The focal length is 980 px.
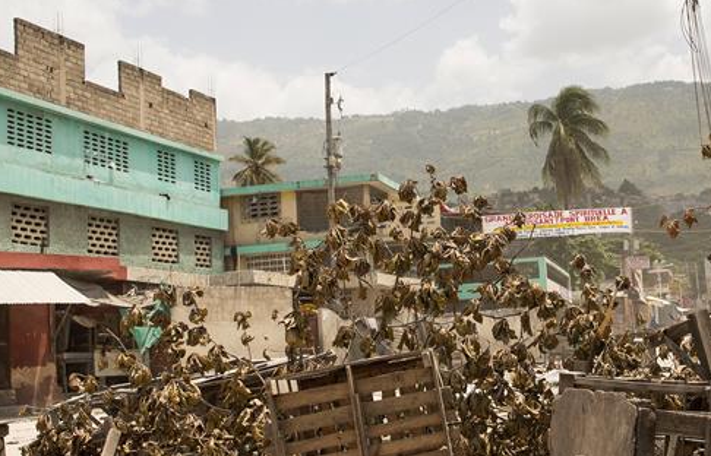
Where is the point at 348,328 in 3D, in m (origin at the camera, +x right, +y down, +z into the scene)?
(-0.06, 1.05, 10.50)

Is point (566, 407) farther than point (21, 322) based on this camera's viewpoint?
No

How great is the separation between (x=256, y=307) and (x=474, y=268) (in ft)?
70.3

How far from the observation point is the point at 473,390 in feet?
32.9

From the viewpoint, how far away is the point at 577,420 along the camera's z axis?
6.79m

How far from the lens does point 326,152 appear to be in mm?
34945

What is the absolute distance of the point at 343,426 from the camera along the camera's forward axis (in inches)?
315

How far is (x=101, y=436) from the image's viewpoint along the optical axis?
34.9 ft

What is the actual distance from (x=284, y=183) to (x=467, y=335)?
38298mm

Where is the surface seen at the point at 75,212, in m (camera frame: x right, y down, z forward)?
(-9.56, -0.56, 34.41)

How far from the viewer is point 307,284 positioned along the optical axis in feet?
34.3

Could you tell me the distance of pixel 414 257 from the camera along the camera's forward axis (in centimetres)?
1036

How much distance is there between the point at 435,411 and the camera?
8.08 meters

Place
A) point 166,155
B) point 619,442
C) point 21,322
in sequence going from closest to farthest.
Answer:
point 619,442 < point 21,322 < point 166,155

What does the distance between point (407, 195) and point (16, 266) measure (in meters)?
17.7

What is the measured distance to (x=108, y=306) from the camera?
1071 inches

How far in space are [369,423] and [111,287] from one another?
22.2 meters

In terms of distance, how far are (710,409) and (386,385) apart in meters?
2.54

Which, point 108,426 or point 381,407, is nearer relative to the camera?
point 381,407

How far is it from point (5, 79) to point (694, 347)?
26.4m

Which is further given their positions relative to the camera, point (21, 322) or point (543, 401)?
point (21, 322)

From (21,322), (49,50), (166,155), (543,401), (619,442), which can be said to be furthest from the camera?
(166,155)

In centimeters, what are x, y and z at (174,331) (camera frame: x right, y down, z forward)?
(-194, 110, 1087)
